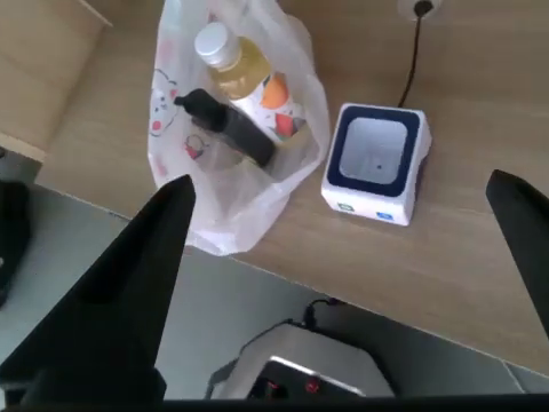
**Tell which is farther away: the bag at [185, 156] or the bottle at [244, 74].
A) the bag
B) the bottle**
A)

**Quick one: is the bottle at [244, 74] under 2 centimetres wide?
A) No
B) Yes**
A)

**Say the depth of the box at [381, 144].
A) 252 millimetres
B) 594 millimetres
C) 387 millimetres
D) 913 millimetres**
C)

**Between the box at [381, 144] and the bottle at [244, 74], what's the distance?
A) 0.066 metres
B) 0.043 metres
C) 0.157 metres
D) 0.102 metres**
C)

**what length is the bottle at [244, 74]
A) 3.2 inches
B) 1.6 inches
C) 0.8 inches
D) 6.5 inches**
D)

